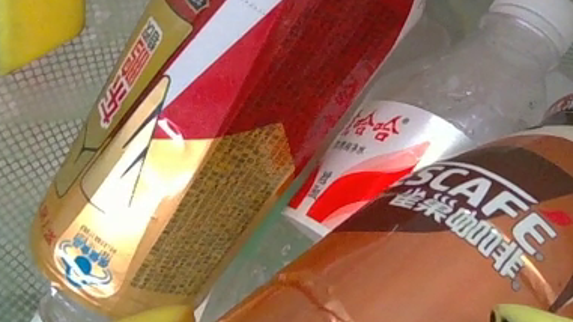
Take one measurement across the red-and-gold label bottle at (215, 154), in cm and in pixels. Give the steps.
True size ≈ 6.4 cm
Opposite edges: (109, 78), (276, 199)
Size in the image = √((276 - 109)² + (199 - 78)²) = 206 px
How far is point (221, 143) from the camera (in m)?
0.16
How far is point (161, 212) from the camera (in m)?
0.17
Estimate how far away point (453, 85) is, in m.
0.18
